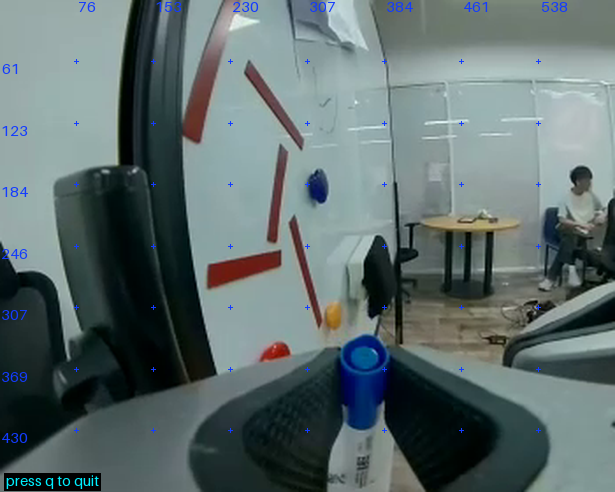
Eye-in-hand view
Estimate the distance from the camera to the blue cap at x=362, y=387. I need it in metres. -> 0.10 m.
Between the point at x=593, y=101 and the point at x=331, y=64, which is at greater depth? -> The point at x=593, y=101.
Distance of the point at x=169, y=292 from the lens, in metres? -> 0.09 m.
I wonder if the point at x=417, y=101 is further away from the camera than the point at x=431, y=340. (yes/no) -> Yes.
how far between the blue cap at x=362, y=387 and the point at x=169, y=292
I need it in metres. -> 0.08 m.
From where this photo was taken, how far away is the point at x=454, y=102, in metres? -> 2.47 m.
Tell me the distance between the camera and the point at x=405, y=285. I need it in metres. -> 2.75 m.
